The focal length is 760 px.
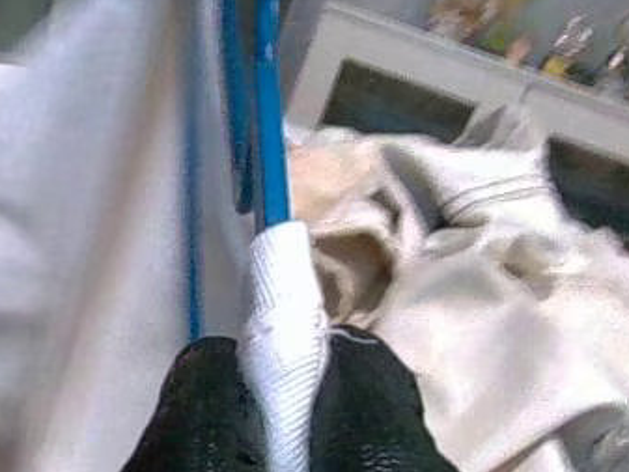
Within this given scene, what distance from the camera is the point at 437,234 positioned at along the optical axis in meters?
0.354

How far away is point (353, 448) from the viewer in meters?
0.070

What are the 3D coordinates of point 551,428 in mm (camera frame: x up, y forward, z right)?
(-63, 254, 76)

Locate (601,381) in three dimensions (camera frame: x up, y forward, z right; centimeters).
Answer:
(-5.0, 27.0, 9.6)

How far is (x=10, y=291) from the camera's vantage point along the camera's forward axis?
28.1cm

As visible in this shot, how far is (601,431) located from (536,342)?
0.040 meters

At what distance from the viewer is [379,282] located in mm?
333

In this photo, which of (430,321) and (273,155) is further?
(430,321)

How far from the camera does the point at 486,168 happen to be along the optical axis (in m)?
0.389

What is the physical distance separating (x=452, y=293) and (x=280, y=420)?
0.786 ft

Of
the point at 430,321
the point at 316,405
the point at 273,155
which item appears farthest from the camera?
the point at 430,321

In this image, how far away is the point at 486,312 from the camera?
0.998 ft

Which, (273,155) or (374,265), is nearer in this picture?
(273,155)

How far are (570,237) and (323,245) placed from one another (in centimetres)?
12.0

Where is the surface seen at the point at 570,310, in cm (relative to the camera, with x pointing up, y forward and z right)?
(-3.5, 36.4, 11.5)

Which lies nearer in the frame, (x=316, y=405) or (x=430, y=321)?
(x=316, y=405)

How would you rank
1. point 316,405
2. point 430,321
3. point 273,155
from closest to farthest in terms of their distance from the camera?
point 316,405 < point 273,155 < point 430,321

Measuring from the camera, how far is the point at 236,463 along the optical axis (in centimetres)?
6.7

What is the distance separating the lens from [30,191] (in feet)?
0.896

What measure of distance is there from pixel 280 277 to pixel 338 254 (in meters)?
0.257

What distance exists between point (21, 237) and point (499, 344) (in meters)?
0.184

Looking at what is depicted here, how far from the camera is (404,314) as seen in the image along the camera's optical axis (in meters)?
0.306
